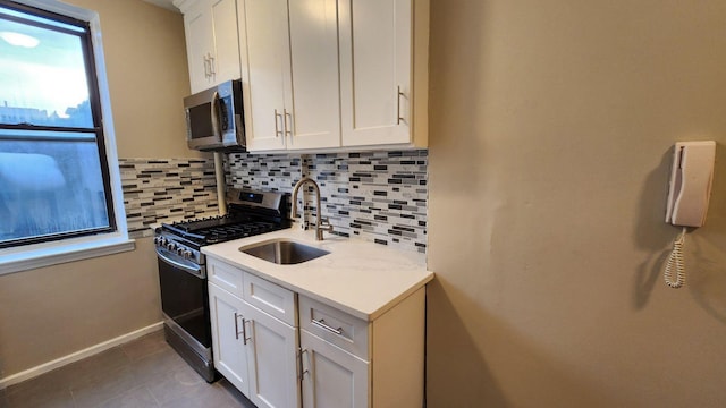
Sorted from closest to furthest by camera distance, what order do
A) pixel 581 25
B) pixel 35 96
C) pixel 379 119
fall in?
pixel 581 25, pixel 379 119, pixel 35 96

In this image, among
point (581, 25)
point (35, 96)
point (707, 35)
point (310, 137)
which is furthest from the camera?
point (35, 96)

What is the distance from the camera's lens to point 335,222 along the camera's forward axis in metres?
1.90

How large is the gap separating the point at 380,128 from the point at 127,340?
2484 mm

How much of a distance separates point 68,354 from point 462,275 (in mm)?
2603

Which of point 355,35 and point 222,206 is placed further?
point 222,206

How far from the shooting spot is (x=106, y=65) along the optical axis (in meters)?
2.04

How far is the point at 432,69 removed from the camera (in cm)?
113

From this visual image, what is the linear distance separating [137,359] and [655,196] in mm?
2830

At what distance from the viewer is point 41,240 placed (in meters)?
1.98

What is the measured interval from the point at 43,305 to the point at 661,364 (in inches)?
120

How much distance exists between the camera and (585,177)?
871 mm

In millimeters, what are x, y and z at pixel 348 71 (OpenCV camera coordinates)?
(-59, -546, 1240)

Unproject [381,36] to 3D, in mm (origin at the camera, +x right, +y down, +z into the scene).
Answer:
(70, -626, 1124)

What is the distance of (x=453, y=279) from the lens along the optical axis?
1.18 m

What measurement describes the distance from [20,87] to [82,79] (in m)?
0.31

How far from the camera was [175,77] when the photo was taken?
238 cm

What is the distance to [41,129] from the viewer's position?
1.93 metres

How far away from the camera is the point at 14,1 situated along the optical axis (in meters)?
1.80

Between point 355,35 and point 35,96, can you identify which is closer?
point 355,35

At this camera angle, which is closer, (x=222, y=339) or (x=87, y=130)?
(x=222, y=339)

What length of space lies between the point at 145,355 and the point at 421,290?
2075 millimetres

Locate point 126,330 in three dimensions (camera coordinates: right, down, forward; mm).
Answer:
(-1764, 943, 2240)
